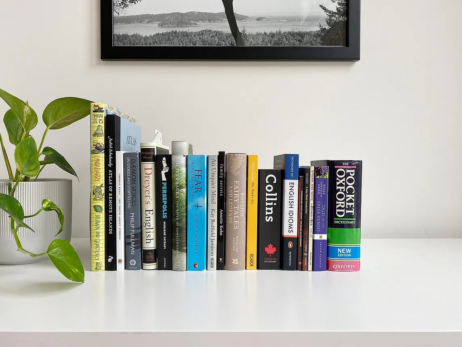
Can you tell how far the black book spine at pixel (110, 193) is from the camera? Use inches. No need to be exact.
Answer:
~29 in
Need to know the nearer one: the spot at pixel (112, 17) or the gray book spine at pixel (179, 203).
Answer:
the gray book spine at pixel (179, 203)
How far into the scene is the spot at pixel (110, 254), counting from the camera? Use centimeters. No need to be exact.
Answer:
~73 cm
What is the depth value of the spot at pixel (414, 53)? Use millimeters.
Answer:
~989 mm
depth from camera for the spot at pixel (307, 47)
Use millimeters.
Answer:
~963 mm
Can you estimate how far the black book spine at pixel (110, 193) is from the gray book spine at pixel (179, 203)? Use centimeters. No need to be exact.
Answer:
~12 cm
